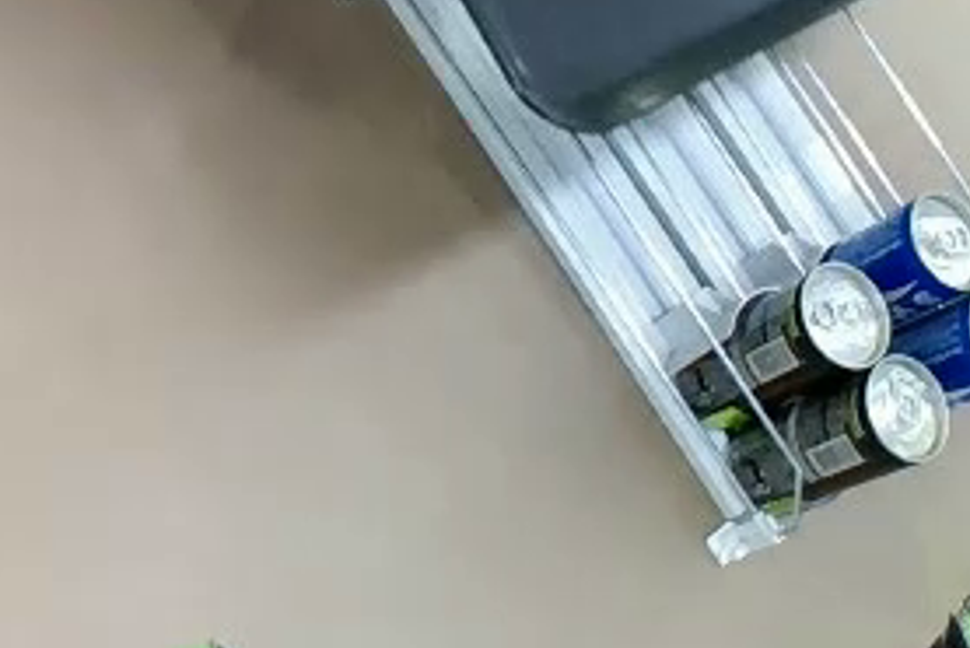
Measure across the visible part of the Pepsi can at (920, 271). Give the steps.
True size: about 4.8 cm
Edge pixels: (890, 217), (938, 303)
Size in the image = sqrt((938 - 890)^2 + (303 - 217)^2) = 98 px
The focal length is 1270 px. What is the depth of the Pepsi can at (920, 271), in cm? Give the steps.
Depth = focal length * true size / size in the image = 1270 * 4.8 / 98 = 62.2 cm
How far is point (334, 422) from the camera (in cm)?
58.3
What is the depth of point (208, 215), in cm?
58.9
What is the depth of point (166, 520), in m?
0.535
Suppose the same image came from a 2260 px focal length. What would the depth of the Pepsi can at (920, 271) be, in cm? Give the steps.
Depth = focal length * true size / size in the image = 2260 * 4.8 / 98 = 110.7 cm
